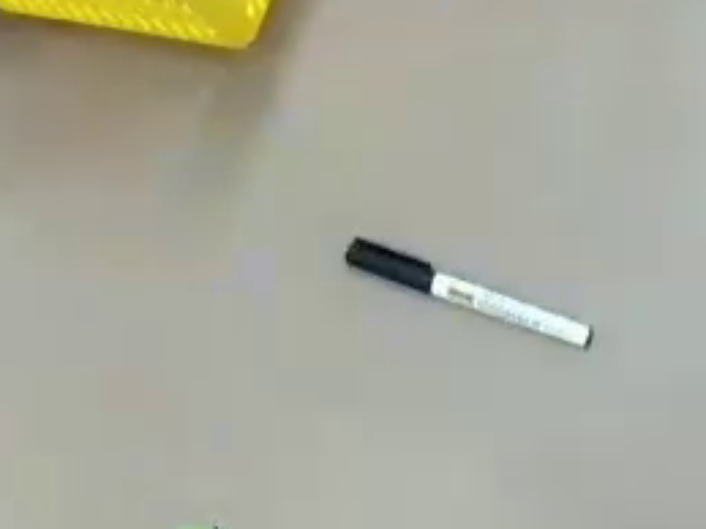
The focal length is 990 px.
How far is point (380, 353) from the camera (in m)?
0.52
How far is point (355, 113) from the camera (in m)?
0.56
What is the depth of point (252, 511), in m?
0.50
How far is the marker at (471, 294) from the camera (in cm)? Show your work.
Real size ≈ 13.5 cm
Edge pixels: (348, 249), (589, 337)
Apparent size = √((589 − 348)² + (337 − 249)²) = 257 px
Depth = focal length × real size / apparent size = 990 × 13.5 / 257 = 52.0 cm
